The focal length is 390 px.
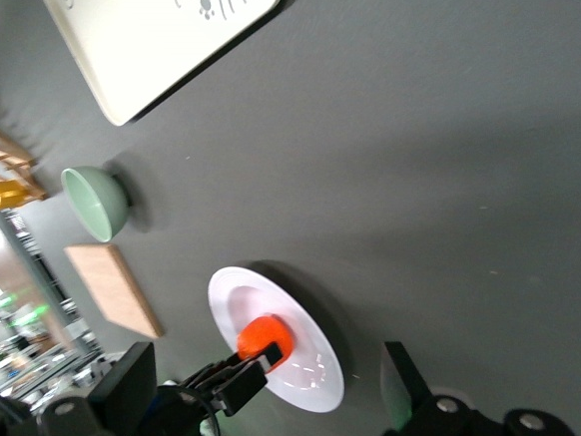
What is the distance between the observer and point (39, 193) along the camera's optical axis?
0.92 m

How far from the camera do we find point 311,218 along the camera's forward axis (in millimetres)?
382

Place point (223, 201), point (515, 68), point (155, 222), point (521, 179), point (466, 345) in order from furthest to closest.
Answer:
point (155, 222), point (223, 201), point (466, 345), point (521, 179), point (515, 68)

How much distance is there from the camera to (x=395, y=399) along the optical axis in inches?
5.10

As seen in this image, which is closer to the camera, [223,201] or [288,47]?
[288,47]

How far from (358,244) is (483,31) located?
0.643ft

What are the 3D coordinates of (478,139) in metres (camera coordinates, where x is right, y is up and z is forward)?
(0.122, 0.051, 0.251)

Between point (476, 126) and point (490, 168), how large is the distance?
0.097 ft

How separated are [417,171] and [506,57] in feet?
0.30

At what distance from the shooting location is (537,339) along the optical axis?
28.8cm

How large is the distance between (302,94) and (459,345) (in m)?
0.26

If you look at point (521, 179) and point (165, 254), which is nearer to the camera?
point (521, 179)

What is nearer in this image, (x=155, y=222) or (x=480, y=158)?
(x=480, y=158)

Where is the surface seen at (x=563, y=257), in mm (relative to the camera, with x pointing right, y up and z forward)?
(177, -26, 251)

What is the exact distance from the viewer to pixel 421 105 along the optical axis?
264mm

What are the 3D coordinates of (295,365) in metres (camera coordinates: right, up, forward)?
(0.007, -0.194, 0.506)

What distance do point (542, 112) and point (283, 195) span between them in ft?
0.76

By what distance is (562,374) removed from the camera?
11.33 inches

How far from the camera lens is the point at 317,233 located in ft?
1.26

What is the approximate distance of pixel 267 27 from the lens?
1.029 ft

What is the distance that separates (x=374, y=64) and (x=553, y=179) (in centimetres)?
13.7

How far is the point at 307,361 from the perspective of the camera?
482 millimetres

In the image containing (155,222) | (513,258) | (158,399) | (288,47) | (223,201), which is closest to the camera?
(513,258)
